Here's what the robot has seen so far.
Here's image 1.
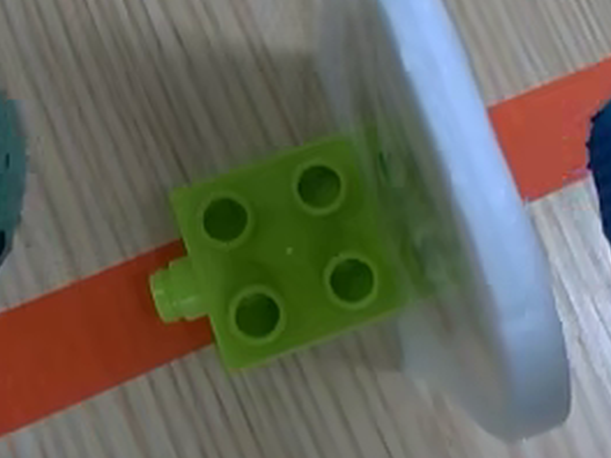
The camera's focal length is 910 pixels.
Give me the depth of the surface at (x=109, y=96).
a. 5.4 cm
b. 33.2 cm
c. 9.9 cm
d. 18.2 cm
d

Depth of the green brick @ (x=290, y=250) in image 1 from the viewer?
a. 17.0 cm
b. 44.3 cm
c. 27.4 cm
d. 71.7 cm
a

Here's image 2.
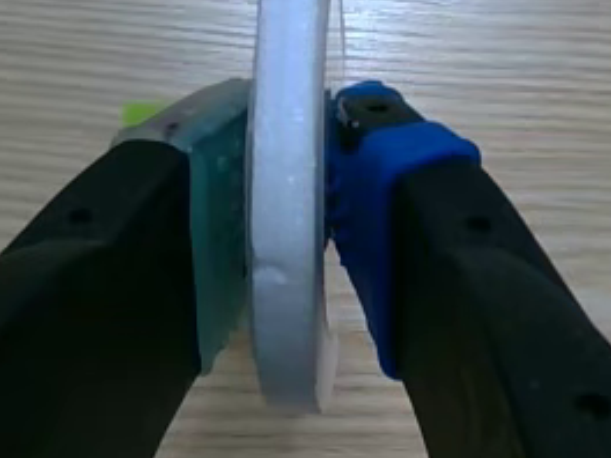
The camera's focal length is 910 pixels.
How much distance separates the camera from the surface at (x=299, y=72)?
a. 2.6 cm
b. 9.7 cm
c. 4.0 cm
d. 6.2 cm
b

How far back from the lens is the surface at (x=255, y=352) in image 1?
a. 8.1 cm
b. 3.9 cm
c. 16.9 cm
c

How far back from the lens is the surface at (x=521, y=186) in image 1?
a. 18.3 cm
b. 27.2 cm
a

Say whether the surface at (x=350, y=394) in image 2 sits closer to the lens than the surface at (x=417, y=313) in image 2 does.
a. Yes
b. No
b

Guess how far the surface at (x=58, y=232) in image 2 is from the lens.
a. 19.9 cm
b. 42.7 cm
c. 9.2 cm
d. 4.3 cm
c

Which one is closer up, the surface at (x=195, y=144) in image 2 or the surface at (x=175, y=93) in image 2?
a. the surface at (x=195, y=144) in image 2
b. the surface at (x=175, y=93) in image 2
a

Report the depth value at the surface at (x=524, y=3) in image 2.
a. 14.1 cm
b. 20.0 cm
b

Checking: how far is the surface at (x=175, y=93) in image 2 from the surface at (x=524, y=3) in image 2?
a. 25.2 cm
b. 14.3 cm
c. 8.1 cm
c

